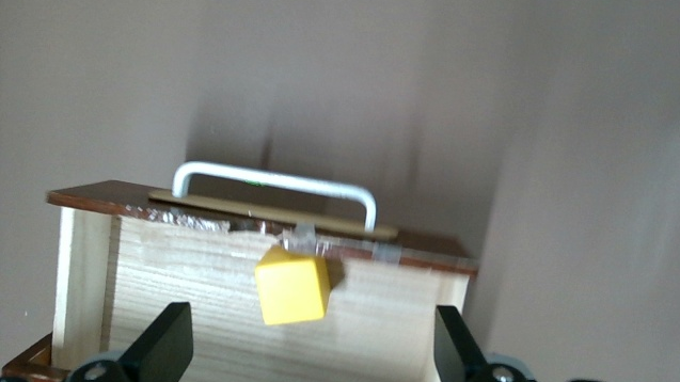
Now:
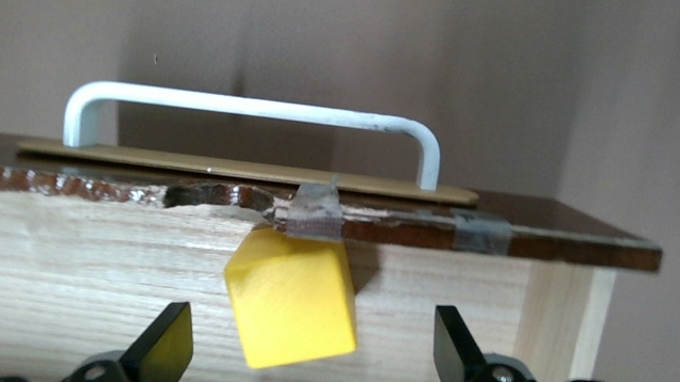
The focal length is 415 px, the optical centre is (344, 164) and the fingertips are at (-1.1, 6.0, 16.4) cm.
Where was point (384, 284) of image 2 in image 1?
[349, 285]
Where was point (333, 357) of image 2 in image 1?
[314, 326]
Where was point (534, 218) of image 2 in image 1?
[420, 247]
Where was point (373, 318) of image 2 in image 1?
[341, 305]
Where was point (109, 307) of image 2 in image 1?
[183, 290]
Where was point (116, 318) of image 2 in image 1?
[187, 297]
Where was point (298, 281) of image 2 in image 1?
[293, 277]
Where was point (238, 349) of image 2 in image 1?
[258, 320]
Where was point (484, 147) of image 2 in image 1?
[432, 197]
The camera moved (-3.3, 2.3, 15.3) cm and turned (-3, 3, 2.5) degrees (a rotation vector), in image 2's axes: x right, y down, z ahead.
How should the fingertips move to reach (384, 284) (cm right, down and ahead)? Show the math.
Same point in image 1: (349, 285)
Lens distortion: small
Corrected for the turn = (349, 285) rotated by (3, -3, -2.5) degrees = (332, 262)
Shift in x = 332 - 384 = -52 px
Pixels from centre = 332 - 344 = -12 px
Depth = (focal length * move right - pixels from centre * move ahead) / shift = (415 * (-3.3) - (-12) * 15.3) / (-52) = (-1369.5 - (-183.6)) / (-52) = -1185.9 / (-52) = 22.8 cm
Right of the camera = (x - centre x) * depth / focal length = (384 - 344) * 22.8 / 415 = 2.2 cm
Down from the camera = (y - centre y) * depth / focal length = (284 - 164) * 22.8 / 415 = 6.6 cm
Offset = (right, down, depth) - fingertips = (2.2, 6.6, 22.8) - (-1.1, 6.0, 16.4) = (3.3, 0.6, 6.4) cm
Between the fingers? no
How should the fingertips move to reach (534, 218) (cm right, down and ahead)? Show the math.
Same point in image 1: (420, 247)
Lens distortion: small
Corrected for the turn = (420, 247) rotated by (3, -3, -2.5) degrees = (400, 221)
Shift in x = 400 - 534 = -134 px
Pixels from centre = 400 - 344 = 56 px
Depth = (focal length * move right - pixels from centre * move ahead) / shift = (415 * (-3.3) - 56 * 15.3) / (-134) = (-1369.5 - 856.8) / (-134) = -2226.3 / (-134) = 16.6 cm
Right of the camera = (x - centre x) * depth / focal length = (534 - 344) * 16.6 / 415 = 7.6 cm
Down from the camera = (y - centre y) * depth / focal length = (218 - 164) * 16.6 / 415 = 2.2 cm
Offset = (right, down, depth) - fingertips = (7.6, 2.2, 16.6) - (-1.1, 6.0, 16.4) = (8.7, -3.8, 0.2) cm
Between the fingers? no
